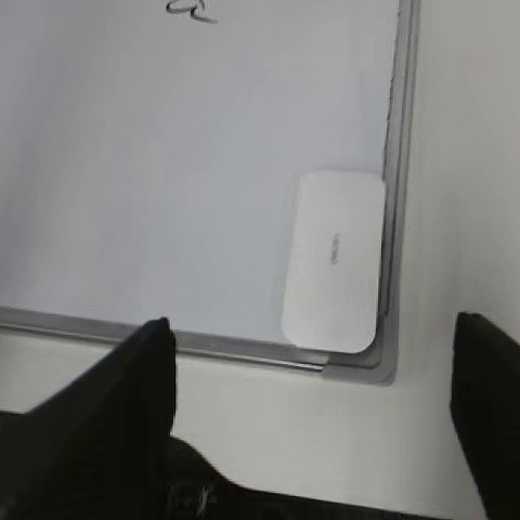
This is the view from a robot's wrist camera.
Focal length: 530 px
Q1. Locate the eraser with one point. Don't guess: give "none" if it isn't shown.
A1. [334, 260]

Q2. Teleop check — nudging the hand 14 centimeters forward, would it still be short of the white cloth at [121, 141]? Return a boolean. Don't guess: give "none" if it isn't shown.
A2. none

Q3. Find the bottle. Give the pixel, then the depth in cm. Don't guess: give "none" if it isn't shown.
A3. none

